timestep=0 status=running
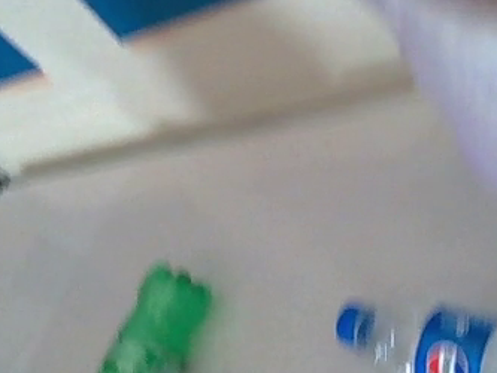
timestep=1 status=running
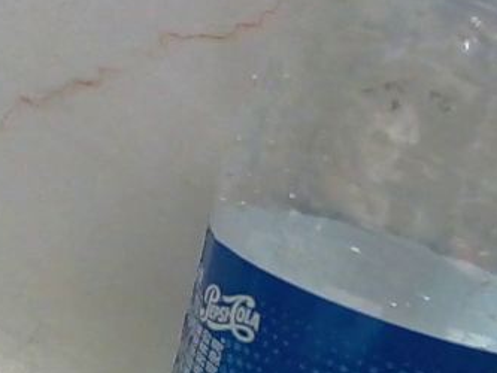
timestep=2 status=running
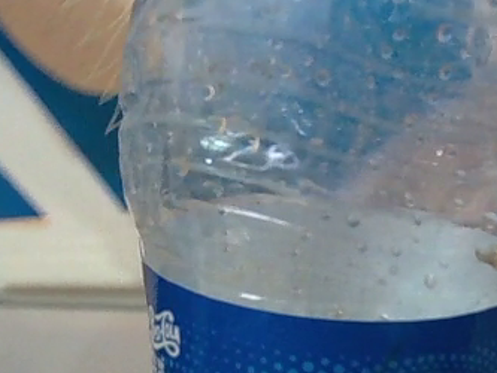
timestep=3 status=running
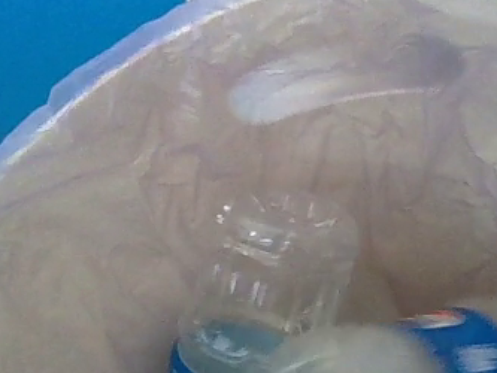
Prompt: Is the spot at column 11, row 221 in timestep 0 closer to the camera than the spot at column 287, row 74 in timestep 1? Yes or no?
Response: No.

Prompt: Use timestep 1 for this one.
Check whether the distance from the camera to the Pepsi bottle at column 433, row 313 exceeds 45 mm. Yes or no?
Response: Yes.

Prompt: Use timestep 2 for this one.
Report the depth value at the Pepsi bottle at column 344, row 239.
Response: 59 mm.

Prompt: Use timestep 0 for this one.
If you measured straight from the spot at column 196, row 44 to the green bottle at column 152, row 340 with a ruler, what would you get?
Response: 298 mm.

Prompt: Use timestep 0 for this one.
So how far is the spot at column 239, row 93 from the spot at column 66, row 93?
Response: 220 mm.

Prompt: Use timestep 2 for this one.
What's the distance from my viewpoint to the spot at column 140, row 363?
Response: 667 mm.

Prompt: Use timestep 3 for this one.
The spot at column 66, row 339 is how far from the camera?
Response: 221 mm.

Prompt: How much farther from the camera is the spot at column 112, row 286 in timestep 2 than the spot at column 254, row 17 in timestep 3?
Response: 606 mm.

